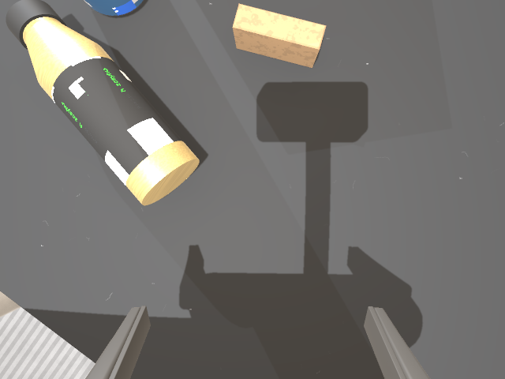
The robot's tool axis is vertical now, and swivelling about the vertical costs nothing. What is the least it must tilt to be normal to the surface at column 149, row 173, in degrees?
3

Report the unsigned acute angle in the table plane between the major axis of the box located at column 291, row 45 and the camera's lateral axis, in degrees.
16

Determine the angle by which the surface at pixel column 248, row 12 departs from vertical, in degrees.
90

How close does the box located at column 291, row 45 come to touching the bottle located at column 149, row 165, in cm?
7

